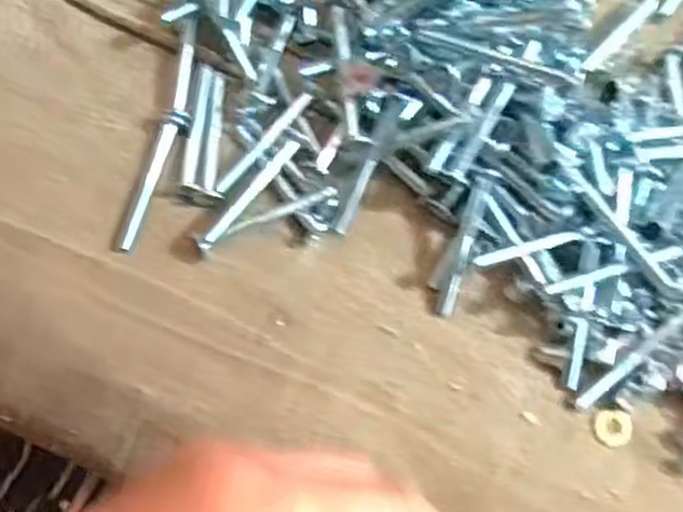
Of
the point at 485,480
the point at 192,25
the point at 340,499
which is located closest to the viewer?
the point at 340,499

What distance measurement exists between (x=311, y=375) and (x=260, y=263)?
47mm

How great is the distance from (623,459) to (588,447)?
0.042 feet

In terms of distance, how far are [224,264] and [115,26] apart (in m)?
0.110

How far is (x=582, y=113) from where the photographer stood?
0.311m

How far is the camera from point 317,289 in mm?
304

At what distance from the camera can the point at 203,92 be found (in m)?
0.320

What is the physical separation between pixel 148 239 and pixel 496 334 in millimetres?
137

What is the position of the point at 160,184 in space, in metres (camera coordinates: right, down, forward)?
(-0.071, -0.028, 0.308)

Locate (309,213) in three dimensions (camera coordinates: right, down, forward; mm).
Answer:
(-13, -16, 308)

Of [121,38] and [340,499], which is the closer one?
[340,499]

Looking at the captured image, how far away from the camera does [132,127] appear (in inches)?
12.37

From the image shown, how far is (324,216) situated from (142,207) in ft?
0.231

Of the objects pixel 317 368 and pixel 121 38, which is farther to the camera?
pixel 121 38

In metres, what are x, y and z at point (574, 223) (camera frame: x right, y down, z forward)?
(0.084, -0.011, 0.313)

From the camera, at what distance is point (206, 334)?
29.4cm

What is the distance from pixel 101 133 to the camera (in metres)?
0.312

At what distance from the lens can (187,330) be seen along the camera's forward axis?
29.4 cm

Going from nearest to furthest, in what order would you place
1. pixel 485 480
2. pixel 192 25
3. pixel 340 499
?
1. pixel 340 499
2. pixel 485 480
3. pixel 192 25

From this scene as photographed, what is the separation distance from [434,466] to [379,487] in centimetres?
8.4

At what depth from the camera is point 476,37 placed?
0.309 meters

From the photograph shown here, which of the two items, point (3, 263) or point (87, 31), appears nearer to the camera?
point (3, 263)

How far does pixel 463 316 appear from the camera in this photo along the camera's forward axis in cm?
31.1
